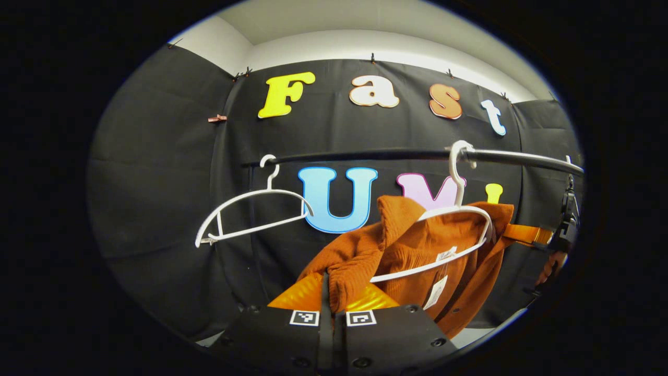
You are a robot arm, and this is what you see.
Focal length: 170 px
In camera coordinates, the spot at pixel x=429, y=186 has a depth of 62.7 cm.
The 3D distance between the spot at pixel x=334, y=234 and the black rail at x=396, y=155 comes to 53.9 cm.
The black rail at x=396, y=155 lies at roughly 19.5 cm from the camera.
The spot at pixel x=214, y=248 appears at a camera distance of 68.1 cm.
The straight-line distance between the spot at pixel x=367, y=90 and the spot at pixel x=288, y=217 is 75.2 cm.
